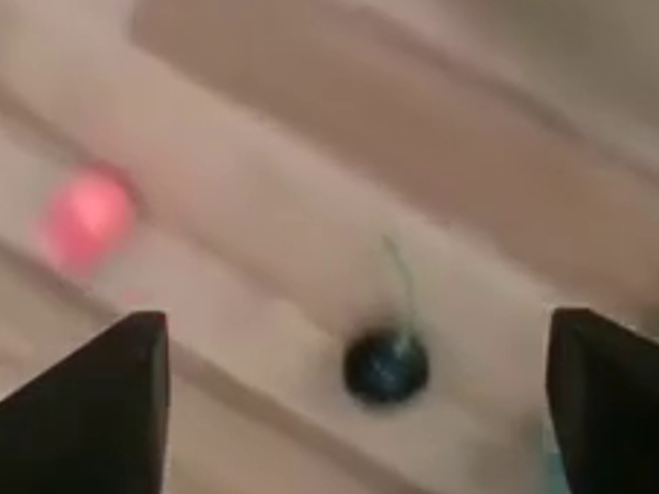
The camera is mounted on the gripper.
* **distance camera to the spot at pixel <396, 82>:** 24 cm
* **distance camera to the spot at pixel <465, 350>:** 28 cm
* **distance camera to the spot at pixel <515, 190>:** 25 cm
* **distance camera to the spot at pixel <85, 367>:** 9 cm
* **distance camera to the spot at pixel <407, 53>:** 24 cm
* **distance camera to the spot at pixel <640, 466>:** 9 cm
